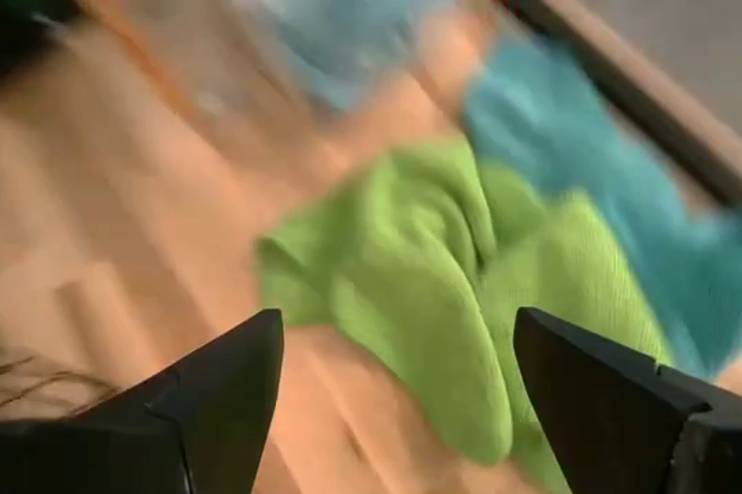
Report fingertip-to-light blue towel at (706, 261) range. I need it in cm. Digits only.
21.2
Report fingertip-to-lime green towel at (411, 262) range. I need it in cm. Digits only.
13.8
